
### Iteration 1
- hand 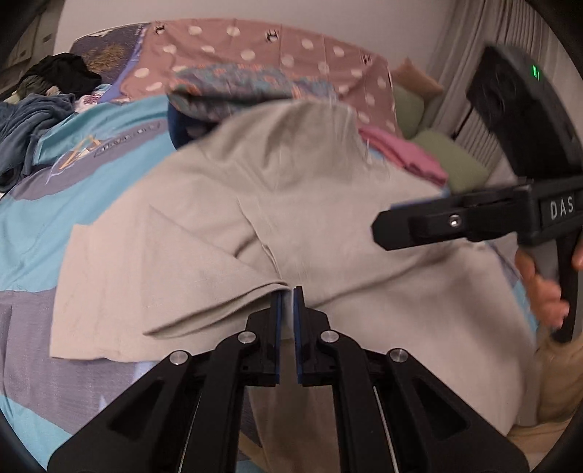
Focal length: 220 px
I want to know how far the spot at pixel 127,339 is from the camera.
108 mm
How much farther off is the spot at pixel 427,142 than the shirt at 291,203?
883 mm
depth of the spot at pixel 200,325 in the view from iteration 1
125 mm
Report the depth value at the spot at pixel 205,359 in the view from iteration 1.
69 mm

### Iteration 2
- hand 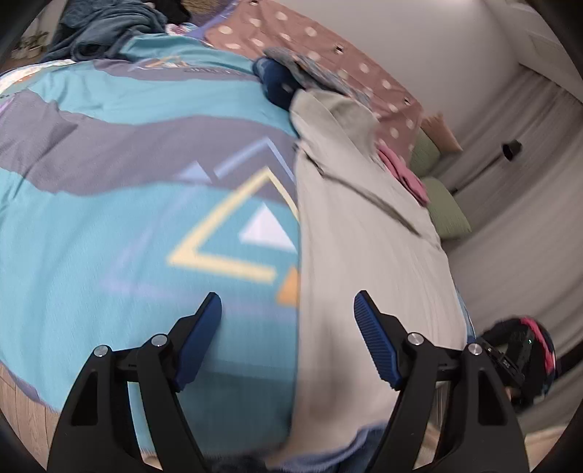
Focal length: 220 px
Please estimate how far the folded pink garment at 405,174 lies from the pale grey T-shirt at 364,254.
466 mm

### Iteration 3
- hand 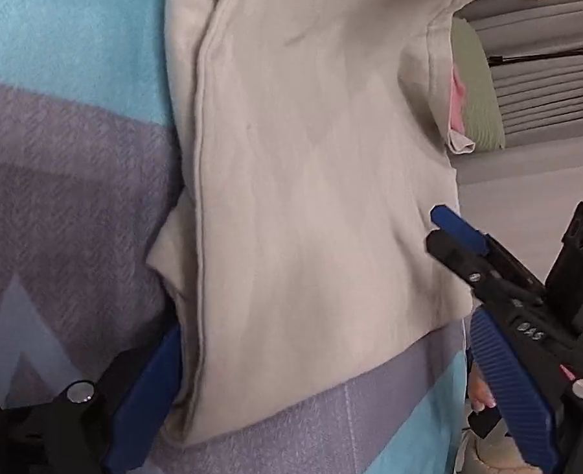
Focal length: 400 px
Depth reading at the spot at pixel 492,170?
1339 mm
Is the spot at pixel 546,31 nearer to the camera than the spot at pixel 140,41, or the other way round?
the spot at pixel 140,41

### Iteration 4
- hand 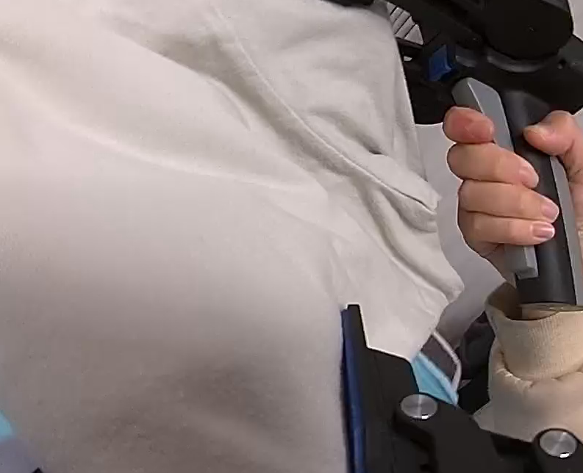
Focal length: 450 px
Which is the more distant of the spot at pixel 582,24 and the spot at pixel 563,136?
the spot at pixel 582,24
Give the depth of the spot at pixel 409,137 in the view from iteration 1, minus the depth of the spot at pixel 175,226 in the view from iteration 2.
1116 mm
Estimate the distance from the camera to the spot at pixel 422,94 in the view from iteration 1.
1100 mm
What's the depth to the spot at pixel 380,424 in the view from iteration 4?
81 mm
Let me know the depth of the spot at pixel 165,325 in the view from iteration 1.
117 mm
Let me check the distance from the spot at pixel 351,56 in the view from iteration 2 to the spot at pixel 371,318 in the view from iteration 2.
1469 mm
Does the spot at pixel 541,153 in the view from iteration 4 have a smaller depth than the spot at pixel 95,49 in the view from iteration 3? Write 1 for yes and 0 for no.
0
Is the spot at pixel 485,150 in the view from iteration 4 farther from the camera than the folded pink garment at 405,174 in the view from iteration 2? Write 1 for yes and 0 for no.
0
